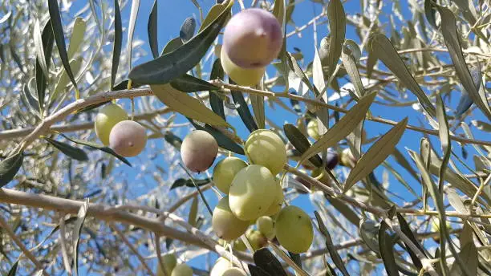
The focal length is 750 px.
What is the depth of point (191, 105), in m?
0.314
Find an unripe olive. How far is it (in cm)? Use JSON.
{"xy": [253, 38], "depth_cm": 24.8}
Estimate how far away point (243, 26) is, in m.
0.249
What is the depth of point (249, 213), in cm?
28.2
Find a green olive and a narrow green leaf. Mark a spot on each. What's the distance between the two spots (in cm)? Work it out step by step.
Green olive: pixel (252, 192), depth ≈ 27.9 cm
Narrow green leaf: pixel (47, 61), depth ≈ 39.2 cm
Difference across the image ≈ 12.2 cm
Depth difference = 39.2 - 27.9 = 11.3 cm
Distance = √(difference across the image² + depth difference²) = √(12.2² + 11.3²) = 16.6 cm
